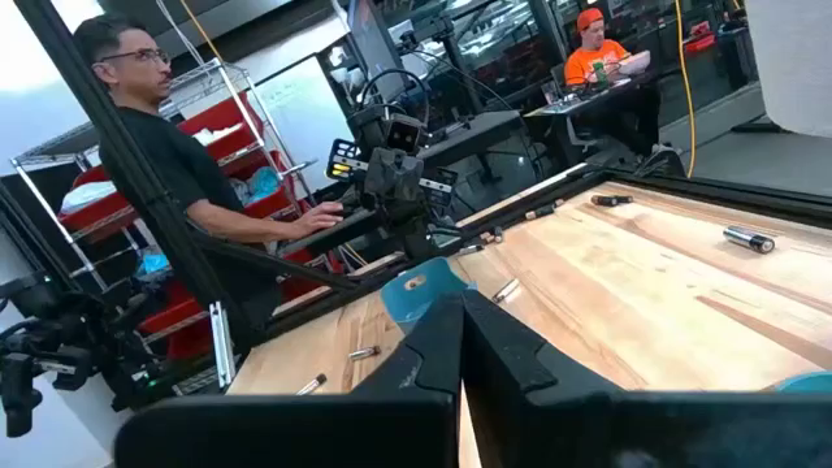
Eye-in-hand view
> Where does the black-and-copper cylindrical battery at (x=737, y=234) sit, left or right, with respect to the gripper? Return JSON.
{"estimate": "right"}
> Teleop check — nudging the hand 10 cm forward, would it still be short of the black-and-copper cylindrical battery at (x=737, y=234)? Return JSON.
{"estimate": true}
